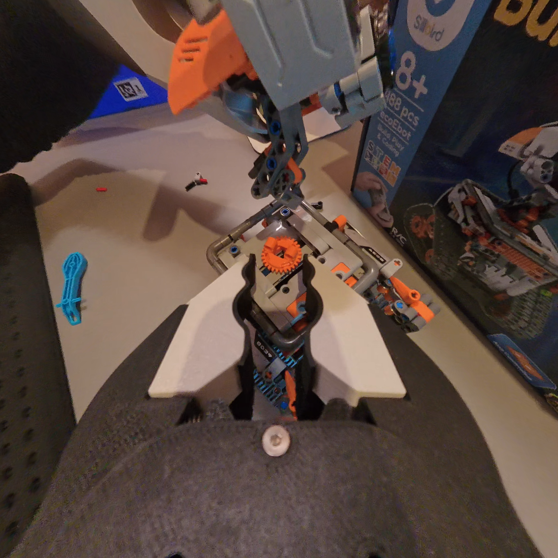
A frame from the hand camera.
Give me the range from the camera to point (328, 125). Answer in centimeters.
The distance between the lens and point (328, 125) is 36.3 cm.
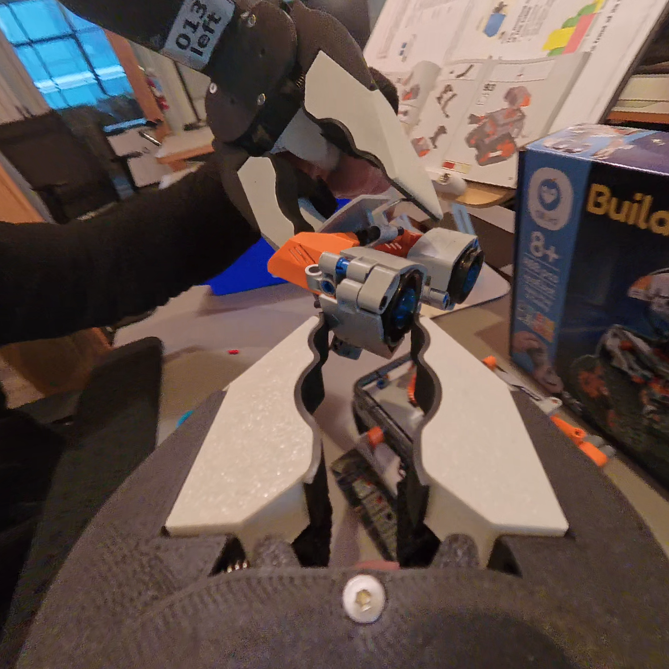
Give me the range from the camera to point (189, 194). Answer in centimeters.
The distance between the lens and point (189, 194) is 37.0 cm.
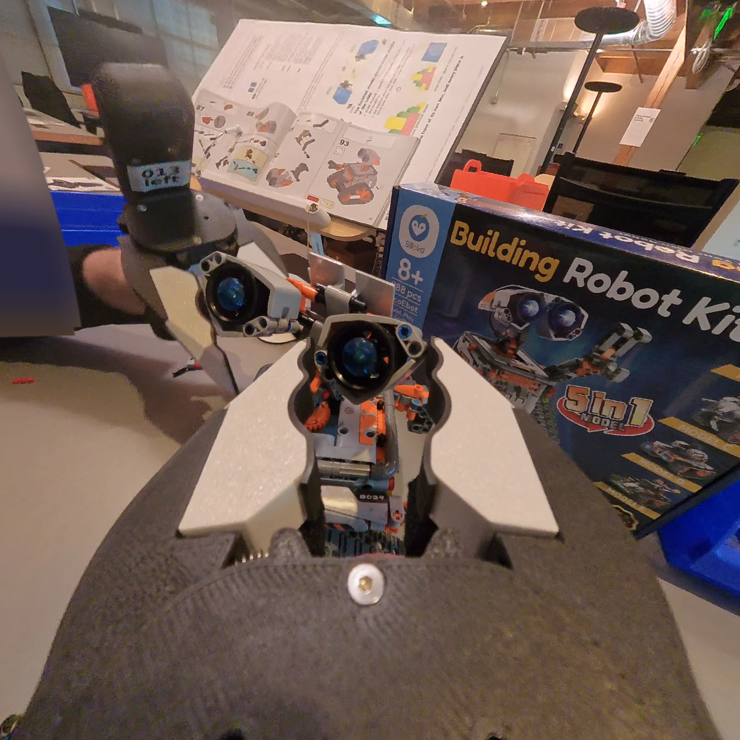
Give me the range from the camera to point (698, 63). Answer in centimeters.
The distance between the lens and point (698, 63) is 463.5 cm.
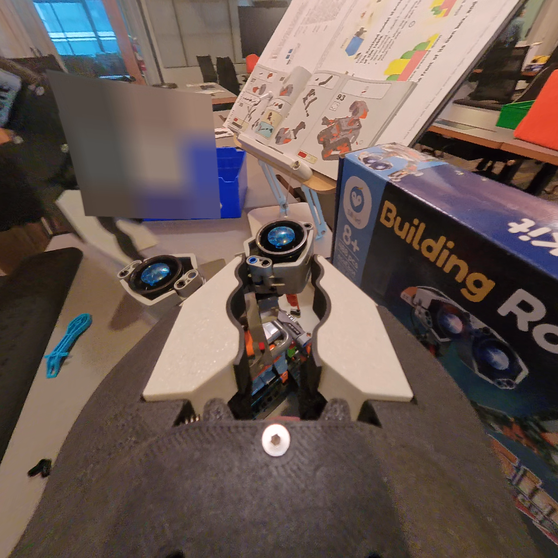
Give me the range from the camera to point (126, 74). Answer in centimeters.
The distance between the lens and point (126, 74) is 424.1 cm.
